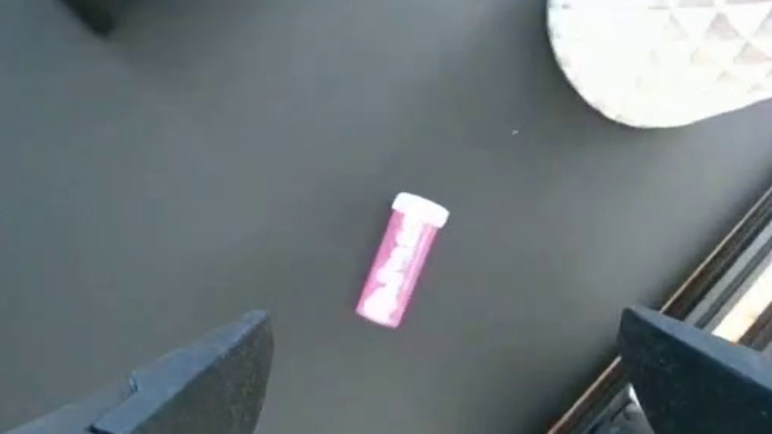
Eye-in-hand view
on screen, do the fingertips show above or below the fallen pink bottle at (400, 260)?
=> Below.
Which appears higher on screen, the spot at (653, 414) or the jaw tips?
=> The jaw tips.
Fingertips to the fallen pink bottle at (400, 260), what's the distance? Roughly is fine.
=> 0.14 meters.
